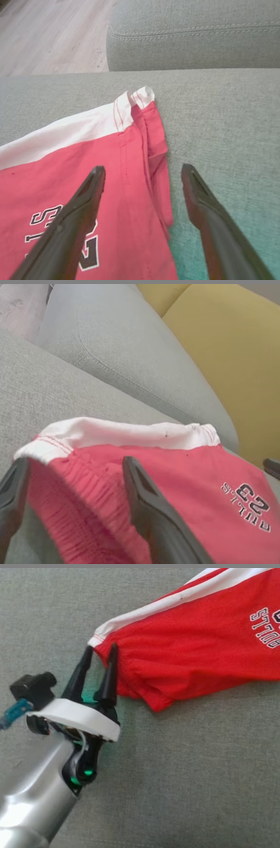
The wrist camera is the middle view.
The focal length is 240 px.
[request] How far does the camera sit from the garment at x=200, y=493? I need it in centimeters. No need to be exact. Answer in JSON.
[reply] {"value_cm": 16}
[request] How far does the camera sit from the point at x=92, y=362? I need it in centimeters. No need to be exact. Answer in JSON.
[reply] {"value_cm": 45}
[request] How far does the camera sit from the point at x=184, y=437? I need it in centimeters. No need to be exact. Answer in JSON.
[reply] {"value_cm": 23}
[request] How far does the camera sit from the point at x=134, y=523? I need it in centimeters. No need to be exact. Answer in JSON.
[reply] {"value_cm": 9}
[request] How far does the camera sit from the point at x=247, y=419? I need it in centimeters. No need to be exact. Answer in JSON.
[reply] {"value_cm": 81}
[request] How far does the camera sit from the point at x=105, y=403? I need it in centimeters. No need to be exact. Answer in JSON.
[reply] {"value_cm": 26}
